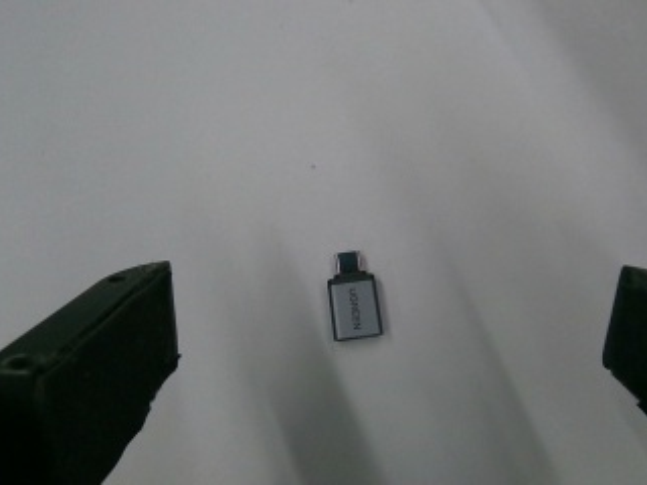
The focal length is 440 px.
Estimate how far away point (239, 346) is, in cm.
13.5
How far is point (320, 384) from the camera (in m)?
0.130
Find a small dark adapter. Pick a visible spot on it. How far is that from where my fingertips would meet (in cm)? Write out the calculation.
Where the fingertips would meet: pixel (379, 267), depth ≈ 11.2 cm
Small dark adapter: pixel (352, 296), depth ≈ 13.4 cm
Forward = object depth − fingertip depth = 13.4 − 11.2 = 2.2 cm
Right of the fingertips ≈ -0.6 cm
Down from the fingertips ≈ 1.0 cm
Distance = √(forward² + right² + down²) = √(2.2² + (-0.6)² + 1.0²) = 2.5 cm
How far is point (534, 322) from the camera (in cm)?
13.3
